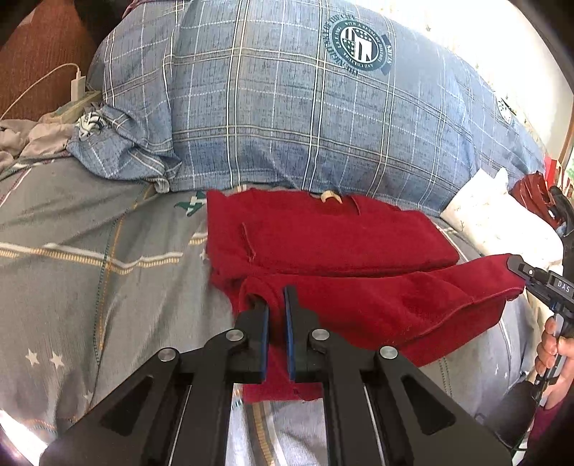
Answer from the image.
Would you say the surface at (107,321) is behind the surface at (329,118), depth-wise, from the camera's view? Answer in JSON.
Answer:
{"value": false}
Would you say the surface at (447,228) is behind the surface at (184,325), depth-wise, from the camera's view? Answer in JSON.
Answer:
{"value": true}
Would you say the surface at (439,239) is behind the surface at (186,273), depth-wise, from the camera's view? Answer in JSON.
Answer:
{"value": true}
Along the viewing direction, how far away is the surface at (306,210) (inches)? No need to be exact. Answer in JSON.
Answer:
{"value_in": 14}
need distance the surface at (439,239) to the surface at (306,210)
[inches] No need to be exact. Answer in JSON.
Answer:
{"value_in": 10}
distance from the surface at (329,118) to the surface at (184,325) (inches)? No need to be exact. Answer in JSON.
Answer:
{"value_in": 15}
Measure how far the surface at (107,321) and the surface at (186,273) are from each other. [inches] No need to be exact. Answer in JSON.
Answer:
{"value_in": 5}
